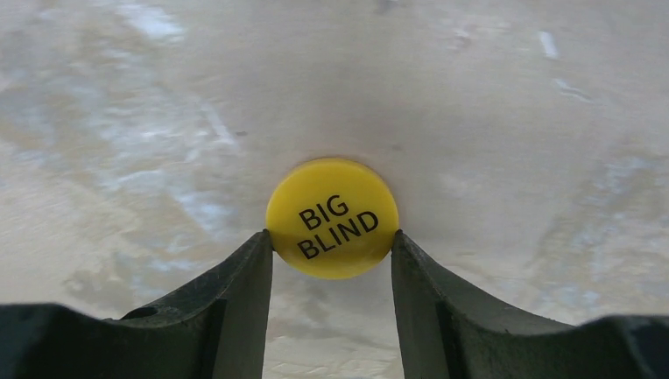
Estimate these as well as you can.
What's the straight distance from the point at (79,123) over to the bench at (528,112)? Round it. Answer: 0.16 m
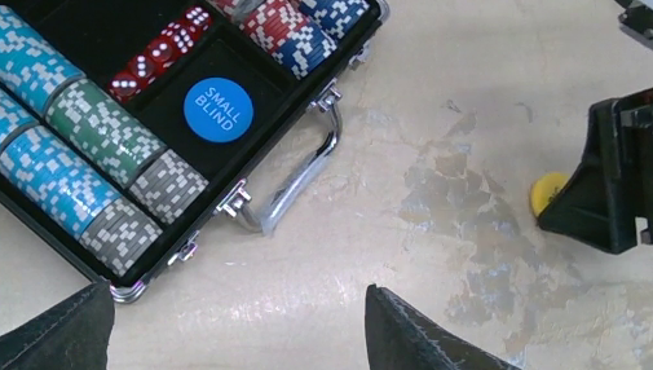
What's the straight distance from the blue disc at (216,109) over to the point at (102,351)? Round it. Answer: 0.28 m
